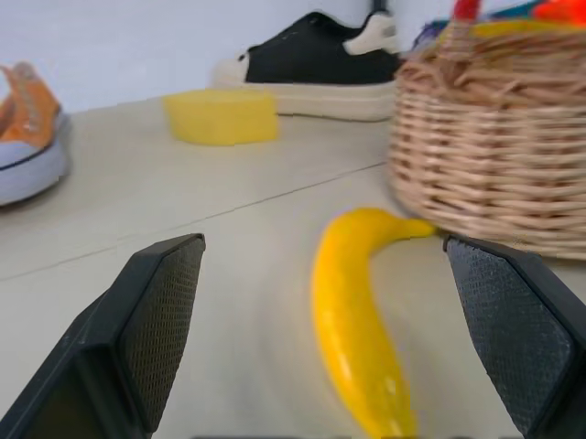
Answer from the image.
From the lens, the surface at x=426, y=148 is about 23 centimetres away.
In camera coordinates, the surface at x=434, y=57 has a depth of 23 centimetres.
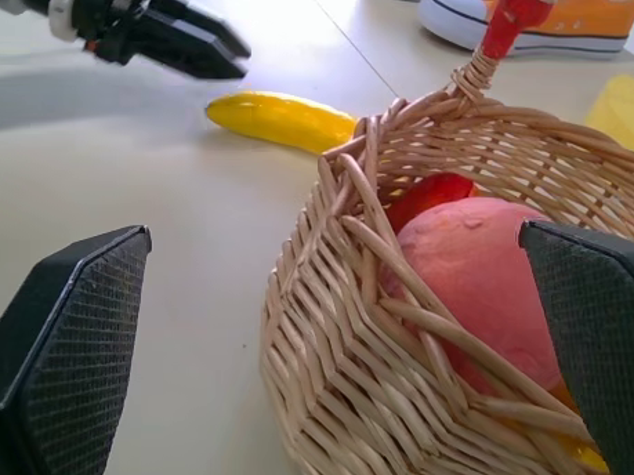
From the lens, the surface at x=514, y=431 is about 14 centimetres away.
In camera coordinates, the surface at x=363, y=267 has a depth of 16 centimetres.
